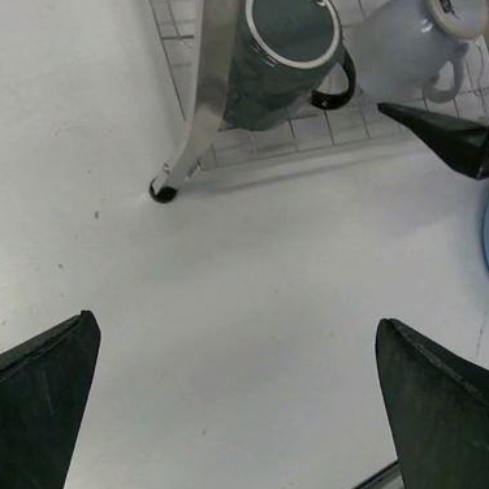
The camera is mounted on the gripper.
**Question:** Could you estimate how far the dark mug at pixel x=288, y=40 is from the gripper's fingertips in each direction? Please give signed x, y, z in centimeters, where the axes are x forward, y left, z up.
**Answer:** (20.0, -2.8, 17.3)

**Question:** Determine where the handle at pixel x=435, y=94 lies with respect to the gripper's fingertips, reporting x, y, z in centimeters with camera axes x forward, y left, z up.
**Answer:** (33.7, -17.8, 18.3)

